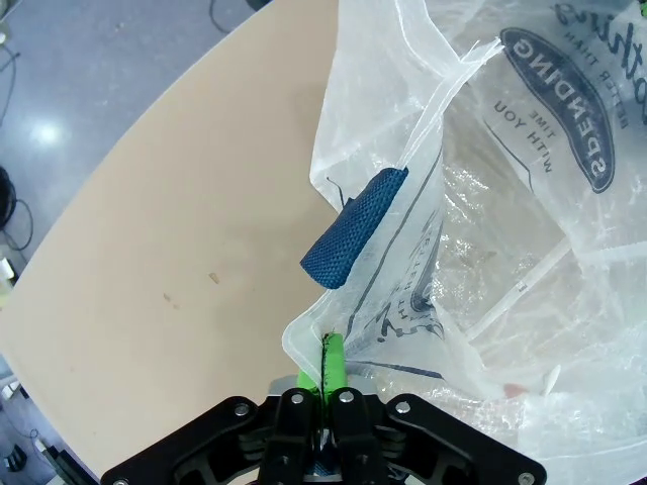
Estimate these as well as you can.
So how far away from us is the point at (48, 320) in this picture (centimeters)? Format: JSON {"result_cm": 37.6}
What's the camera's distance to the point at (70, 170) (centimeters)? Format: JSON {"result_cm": 126.1}
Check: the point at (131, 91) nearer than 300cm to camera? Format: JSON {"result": true}
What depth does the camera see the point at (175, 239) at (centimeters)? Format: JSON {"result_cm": 36.1}
